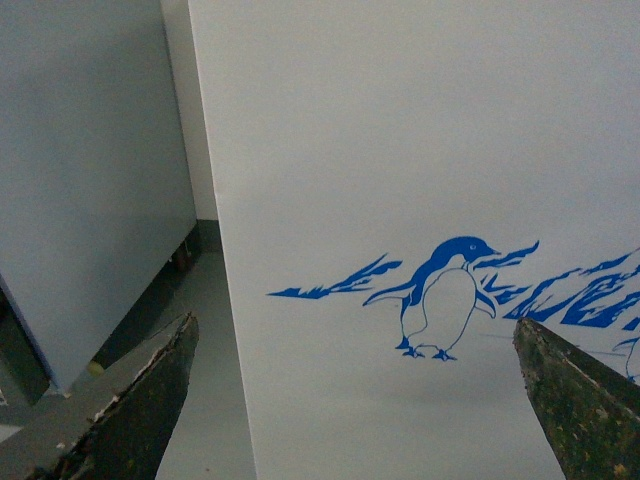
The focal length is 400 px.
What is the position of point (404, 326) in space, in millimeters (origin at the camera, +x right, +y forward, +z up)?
(72, 338, -68)

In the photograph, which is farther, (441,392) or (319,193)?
(441,392)

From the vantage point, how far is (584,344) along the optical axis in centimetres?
32.3

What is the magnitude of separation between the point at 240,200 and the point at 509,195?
18.8cm

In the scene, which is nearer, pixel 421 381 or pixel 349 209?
pixel 349 209

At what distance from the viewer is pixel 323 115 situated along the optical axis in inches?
9.95

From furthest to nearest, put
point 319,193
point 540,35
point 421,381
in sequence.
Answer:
point 421,381, point 319,193, point 540,35

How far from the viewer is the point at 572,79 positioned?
0.734 ft

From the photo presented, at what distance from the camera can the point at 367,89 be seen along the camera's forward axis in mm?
241

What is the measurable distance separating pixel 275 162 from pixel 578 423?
0.764ft

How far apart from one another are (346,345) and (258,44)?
250 millimetres

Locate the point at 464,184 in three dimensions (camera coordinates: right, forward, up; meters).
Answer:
(0.096, 0.264, 0.041)

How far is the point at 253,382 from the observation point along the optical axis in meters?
0.410

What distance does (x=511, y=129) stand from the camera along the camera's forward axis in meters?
0.242

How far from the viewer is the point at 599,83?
223mm

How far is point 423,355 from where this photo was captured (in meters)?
0.351

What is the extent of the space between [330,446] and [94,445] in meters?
0.427
